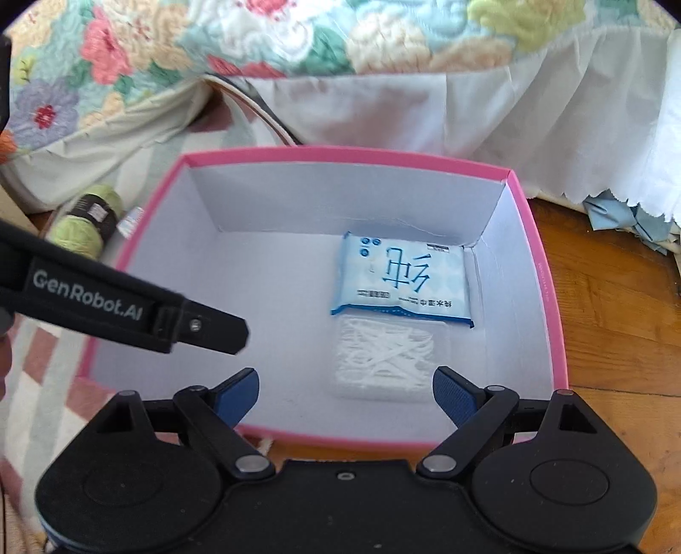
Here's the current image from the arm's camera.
1. Estimate the real-world distance between the blue-and-white wipes packet seen at column 404, row 281 and the green yarn ball seen at column 87, row 222. Use millimetres.
I'd say 379mm.
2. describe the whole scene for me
An open box with a pink rim and pale interior sits on the floor, holding a couple of small packs on its right side. Behind it is a colourful floral quilt with a white ruffled skirt, with wood flooring to the right and a striped fabric and some green yarn to the left. Black gripper parts fill the bottom and left edge of the view.
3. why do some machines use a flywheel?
A flywheel stores rotational energy and smooths out changes in speed.
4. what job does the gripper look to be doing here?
Probably packing items into a box, or taking them out.
5. Order the blue-and-white wipes packet seen at column 404, row 281 and the spot at column 441, row 419 by distance to the camera: which is closest?
Looks like the spot at column 441, row 419.
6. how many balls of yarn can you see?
Just one.
